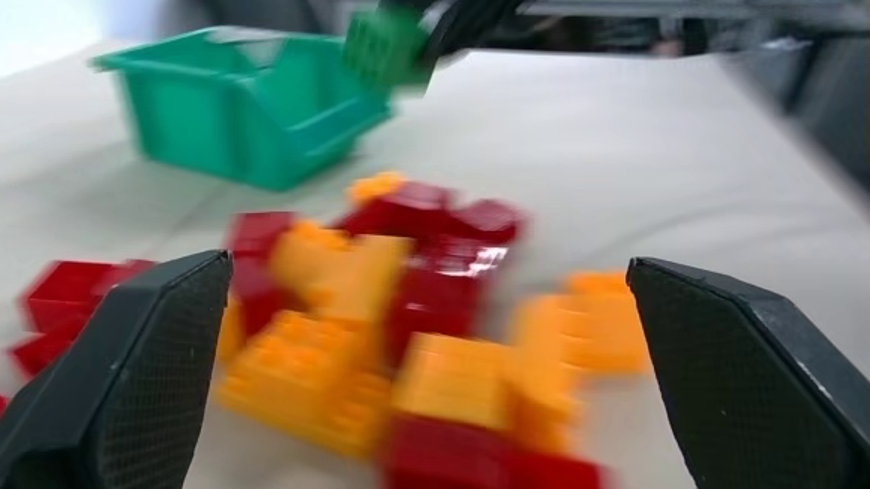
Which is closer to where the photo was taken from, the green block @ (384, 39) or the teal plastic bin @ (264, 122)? green block
